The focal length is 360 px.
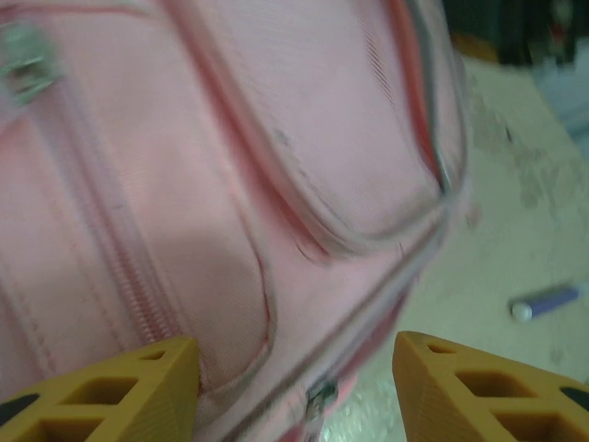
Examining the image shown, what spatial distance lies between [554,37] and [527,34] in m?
0.01

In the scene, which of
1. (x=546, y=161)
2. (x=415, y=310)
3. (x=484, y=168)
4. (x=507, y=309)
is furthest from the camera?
(x=546, y=161)

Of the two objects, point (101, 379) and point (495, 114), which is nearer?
point (101, 379)

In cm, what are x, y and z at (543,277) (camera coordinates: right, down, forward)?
(25.3, 5.9, 35.5)

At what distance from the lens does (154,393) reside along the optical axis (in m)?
0.07

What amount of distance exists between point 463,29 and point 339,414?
23.2 centimetres

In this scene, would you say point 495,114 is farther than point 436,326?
Yes

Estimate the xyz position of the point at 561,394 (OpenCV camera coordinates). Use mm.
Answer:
(47, 30, 61)

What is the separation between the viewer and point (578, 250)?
40.9 cm

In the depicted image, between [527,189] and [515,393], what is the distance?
407 millimetres

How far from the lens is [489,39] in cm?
20.1

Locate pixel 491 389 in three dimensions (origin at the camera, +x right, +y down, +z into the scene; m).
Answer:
(0.041, 0.035, 0.073)

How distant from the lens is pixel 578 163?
493 millimetres

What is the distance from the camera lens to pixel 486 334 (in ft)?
0.94

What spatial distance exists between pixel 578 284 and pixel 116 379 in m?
0.47

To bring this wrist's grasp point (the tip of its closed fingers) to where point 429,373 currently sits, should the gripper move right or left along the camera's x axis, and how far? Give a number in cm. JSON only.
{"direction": "right", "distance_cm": 2.6}

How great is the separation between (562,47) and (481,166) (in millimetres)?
182

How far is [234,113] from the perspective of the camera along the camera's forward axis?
0.354 feet

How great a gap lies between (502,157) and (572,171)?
16.5 centimetres

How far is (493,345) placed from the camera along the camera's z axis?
0.29 meters

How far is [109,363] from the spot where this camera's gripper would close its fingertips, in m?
0.04

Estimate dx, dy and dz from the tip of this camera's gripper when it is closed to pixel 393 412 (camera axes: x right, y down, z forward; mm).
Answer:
(63, 86, 127)

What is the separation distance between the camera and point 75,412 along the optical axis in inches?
2.38

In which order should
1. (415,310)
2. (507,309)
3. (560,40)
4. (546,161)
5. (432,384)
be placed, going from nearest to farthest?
1. (432,384)
2. (560,40)
3. (415,310)
4. (507,309)
5. (546,161)

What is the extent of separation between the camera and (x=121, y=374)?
73mm

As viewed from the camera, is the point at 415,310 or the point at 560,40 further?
the point at 415,310

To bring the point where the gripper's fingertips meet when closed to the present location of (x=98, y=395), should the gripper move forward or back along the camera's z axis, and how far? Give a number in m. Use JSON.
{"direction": "back", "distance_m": 0.021}
